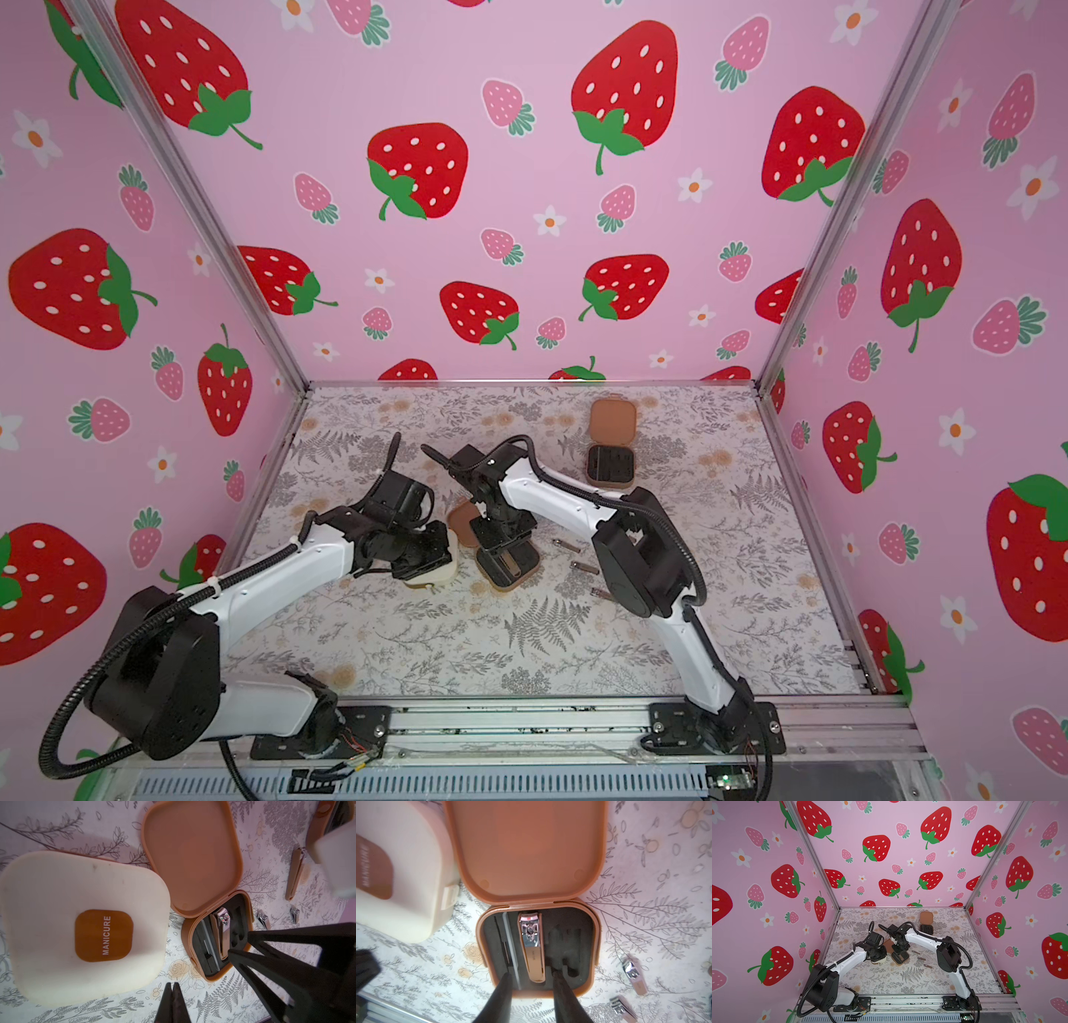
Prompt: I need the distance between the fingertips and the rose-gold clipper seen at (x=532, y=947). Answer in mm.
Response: 26 mm

